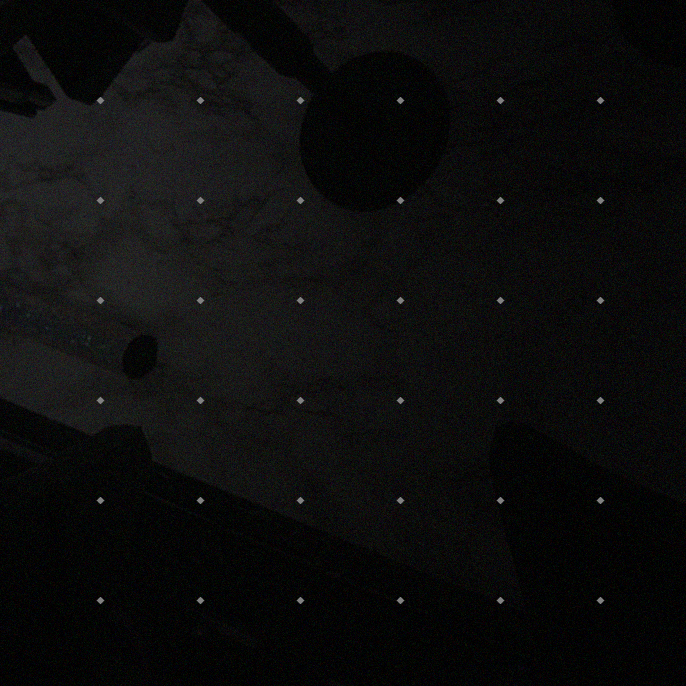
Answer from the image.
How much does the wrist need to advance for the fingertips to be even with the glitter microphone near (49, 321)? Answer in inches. About 11 in.
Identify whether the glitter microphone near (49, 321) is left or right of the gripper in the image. Left.
